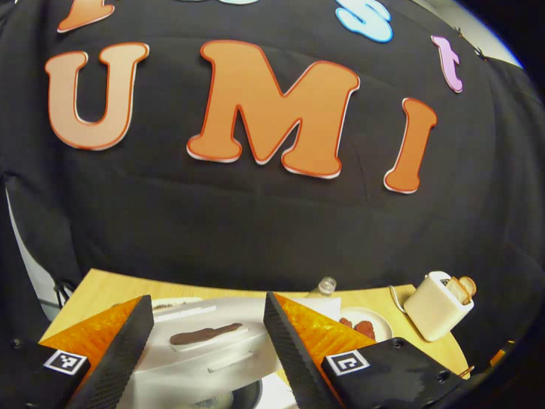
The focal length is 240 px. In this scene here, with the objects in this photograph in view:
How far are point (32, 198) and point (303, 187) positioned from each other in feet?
2.648

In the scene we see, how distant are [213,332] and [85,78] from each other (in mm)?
604

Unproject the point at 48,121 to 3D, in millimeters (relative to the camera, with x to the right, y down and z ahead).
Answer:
(-554, -256, 368)

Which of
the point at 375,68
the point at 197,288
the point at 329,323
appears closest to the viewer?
the point at 329,323

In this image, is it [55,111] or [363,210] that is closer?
[55,111]

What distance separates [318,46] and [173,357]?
628 mm

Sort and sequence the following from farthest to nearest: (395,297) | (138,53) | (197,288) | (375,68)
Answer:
(395,297) → (197,288) → (375,68) → (138,53)

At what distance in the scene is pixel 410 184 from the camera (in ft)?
2.050

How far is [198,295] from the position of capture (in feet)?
1.866

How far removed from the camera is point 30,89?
30.6cm

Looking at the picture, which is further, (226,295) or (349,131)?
(226,295)

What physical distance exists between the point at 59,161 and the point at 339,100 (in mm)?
732

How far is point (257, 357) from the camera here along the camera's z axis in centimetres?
12.0

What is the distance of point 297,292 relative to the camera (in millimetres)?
686

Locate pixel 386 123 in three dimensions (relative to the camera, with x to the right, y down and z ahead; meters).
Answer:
(0.310, -0.227, 0.537)

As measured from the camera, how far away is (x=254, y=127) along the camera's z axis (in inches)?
18.64

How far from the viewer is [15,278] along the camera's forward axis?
1.381ft

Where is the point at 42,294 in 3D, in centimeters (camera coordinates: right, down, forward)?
(-98.3, 48.7, 60.3)

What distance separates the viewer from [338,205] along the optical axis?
1.975 feet

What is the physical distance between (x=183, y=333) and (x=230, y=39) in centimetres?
55.5

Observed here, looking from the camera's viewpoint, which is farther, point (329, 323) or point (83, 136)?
point (83, 136)

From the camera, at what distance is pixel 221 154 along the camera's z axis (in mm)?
481

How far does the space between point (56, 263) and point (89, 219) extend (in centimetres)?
35.9
